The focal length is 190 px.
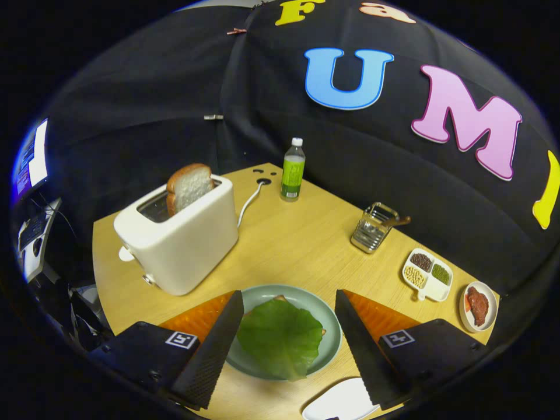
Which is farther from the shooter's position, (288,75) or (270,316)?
(288,75)

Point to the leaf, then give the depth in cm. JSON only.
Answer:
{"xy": [279, 338], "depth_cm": 21.7}

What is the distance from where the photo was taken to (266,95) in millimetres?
715

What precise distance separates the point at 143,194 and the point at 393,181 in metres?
1.089

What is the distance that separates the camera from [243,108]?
0.841 meters

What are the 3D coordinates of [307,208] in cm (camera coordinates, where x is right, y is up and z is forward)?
(8.2, 0.5, 56.3)

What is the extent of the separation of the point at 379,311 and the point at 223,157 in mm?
1093

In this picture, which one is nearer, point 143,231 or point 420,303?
point 143,231

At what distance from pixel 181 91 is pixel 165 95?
9.0 cm

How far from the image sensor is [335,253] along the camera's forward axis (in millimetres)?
414

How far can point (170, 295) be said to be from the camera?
28.0 centimetres

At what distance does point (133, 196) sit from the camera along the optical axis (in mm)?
760

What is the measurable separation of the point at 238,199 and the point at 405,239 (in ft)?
1.694

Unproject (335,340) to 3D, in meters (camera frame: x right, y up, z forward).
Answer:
(0.083, -0.234, 0.221)

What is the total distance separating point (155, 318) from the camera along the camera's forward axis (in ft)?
0.754

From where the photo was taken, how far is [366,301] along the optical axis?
0.356 ft

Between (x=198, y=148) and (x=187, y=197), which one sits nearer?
(x=187, y=197)

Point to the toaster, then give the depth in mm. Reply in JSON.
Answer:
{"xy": [177, 245], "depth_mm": 240}

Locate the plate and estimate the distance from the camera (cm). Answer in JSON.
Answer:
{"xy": [332, 326], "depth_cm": 24.4}

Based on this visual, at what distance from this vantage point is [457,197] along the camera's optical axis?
363 mm
